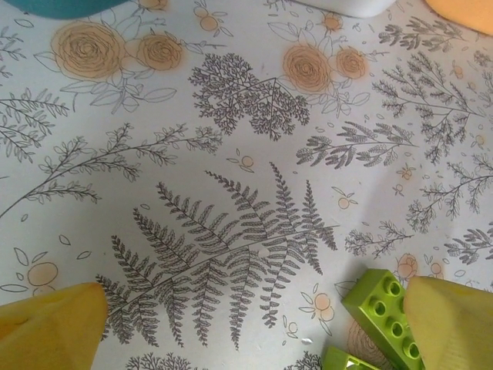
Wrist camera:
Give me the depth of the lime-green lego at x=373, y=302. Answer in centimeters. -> Depth: 17.4 centimetres.
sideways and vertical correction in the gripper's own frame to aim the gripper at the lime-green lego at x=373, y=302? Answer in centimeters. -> You'd move 7.1 centimetres to the right and 6.5 centimetres down.
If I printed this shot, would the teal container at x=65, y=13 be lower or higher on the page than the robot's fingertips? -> In the shot, the teal container at x=65, y=13 appears higher than the robot's fingertips.
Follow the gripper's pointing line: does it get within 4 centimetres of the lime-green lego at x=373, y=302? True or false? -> false
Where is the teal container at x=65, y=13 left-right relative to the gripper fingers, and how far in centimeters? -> My estimate is 10.7 centimetres to the left.
